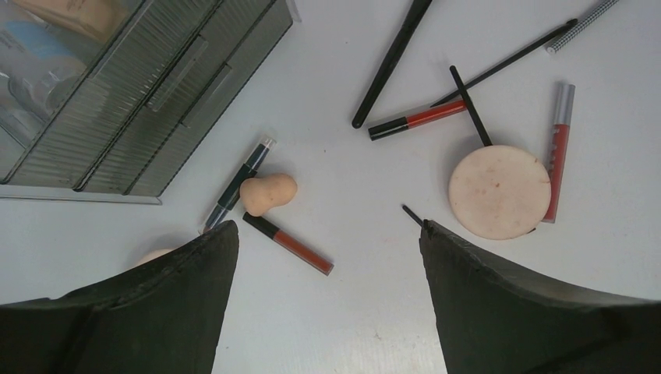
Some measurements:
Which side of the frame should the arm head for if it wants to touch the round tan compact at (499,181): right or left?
right
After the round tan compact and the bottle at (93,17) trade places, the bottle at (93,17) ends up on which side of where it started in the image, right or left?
right
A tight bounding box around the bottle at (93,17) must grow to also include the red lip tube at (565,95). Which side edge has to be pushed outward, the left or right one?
right
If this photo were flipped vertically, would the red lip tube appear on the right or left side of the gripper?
right
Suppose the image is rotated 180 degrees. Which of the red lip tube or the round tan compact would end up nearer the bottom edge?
the red lip tube
